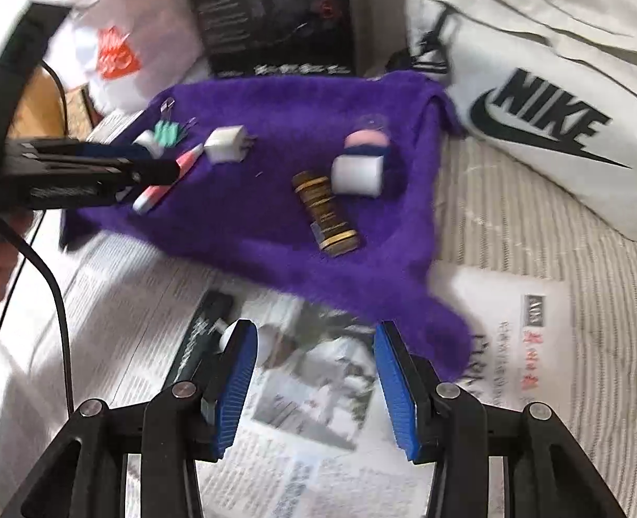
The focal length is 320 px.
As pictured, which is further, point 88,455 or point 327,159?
point 327,159

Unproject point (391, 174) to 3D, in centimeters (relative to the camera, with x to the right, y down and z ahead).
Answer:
(5.7, -6.6, 24.0)

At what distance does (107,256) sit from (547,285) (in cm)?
34.7

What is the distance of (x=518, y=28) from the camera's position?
0.528 ft

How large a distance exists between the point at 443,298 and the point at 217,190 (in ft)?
0.646

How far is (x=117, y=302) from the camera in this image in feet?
0.711

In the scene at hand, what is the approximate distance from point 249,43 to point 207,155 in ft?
0.580

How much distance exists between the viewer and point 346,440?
0.149 meters

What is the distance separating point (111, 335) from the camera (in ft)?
0.658

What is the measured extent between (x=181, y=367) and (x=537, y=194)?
296 mm

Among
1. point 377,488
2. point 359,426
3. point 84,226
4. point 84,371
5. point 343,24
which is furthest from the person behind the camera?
point 343,24

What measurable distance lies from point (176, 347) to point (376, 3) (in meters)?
0.449

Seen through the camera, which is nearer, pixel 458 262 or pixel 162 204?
pixel 458 262

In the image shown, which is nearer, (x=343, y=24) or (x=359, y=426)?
(x=359, y=426)

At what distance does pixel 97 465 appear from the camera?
0.151ft

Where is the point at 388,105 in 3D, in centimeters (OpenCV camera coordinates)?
(6.6, -14.2, 26.9)

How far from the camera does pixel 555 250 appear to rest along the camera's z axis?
7.41 inches

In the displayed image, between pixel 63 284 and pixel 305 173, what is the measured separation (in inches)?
9.90

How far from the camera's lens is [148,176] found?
0.183 metres

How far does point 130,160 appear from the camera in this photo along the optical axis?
16.9cm

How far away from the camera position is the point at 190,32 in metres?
0.330

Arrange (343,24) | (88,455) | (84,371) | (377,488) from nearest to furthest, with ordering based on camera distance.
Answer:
1. (88,455)
2. (377,488)
3. (84,371)
4. (343,24)

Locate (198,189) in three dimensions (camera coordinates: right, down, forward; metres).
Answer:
(-0.106, -0.061, 0.265)
